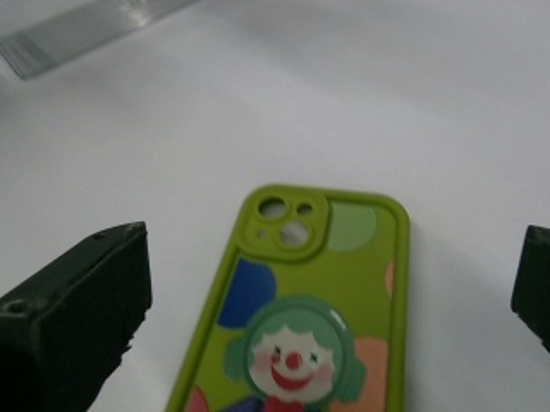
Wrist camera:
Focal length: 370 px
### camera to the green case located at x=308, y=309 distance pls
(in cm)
13.8 centimeters

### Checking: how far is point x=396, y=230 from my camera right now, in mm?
153 millimeters

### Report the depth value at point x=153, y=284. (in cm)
16.7 centimeters

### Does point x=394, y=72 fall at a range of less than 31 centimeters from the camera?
yes

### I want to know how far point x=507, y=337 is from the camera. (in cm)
13.0 centimeters

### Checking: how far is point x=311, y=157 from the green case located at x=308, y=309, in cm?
9.2 centimeters

